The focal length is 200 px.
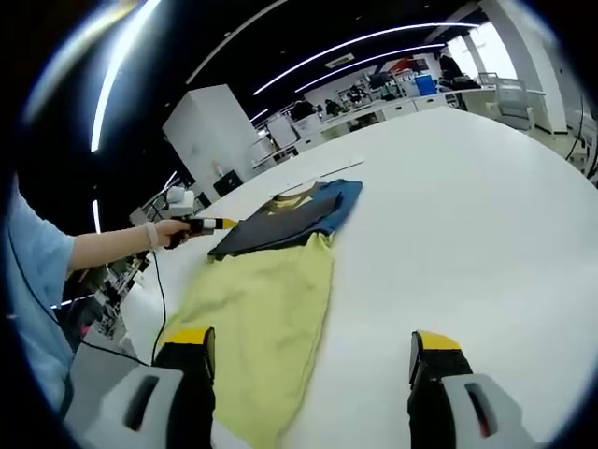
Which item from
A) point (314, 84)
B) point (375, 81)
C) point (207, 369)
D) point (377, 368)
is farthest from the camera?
point (314, 84)

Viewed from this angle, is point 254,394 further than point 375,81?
No

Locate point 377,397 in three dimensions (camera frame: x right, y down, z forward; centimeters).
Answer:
(4.3, 9.8, 8.9)

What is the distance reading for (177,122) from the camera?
2258 mm

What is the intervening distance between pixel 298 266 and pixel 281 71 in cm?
531.6

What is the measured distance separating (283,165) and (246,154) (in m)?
2.188

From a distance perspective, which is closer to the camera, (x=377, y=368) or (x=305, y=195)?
(x=377, y=368)

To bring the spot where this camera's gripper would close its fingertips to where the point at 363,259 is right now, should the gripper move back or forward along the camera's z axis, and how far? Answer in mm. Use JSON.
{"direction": "forward", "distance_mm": 69}

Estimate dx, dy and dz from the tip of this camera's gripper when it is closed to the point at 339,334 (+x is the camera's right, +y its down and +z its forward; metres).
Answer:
(0.012, 0.019, 0.015)

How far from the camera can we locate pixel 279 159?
9.876 ft

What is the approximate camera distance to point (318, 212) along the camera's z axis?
0.984ft

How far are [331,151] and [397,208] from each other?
58.0cm

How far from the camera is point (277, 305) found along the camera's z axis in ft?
0.647

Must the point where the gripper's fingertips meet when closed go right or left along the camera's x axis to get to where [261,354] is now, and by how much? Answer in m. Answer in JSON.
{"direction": "left", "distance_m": 0.056}

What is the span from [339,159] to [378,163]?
191mm

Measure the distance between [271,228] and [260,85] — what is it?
5308 mm

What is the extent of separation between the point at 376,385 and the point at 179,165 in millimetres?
4036

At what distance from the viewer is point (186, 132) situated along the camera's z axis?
2.370 m

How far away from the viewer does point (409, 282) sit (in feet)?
0.480

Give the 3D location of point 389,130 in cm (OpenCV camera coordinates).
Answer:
(29.5, -40.7, 60.8)

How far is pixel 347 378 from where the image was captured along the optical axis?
0.361 ft

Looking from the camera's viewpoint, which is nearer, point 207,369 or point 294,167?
point 207,369

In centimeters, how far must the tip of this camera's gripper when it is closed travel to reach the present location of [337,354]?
3.2

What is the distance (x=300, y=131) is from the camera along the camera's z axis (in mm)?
2198

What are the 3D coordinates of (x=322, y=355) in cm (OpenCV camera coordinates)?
(1.0, 8.9, 13.3)

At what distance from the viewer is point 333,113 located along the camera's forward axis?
15.577 ft

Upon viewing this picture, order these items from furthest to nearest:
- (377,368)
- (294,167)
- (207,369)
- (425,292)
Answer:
(294,167), (425,292), (377,368), (207,369)
